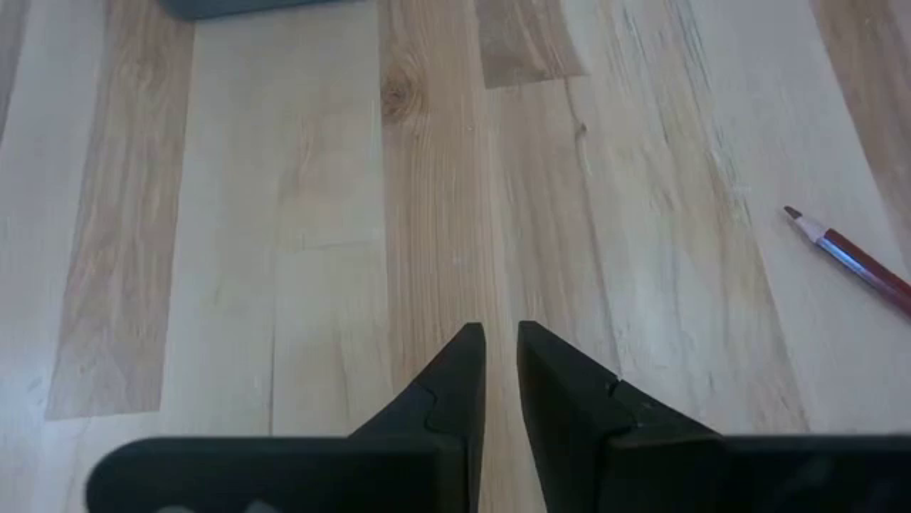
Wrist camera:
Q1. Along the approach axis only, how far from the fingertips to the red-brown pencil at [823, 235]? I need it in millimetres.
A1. Approx. 55 mm.

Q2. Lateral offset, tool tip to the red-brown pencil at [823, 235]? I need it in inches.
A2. Right 4.6 in.

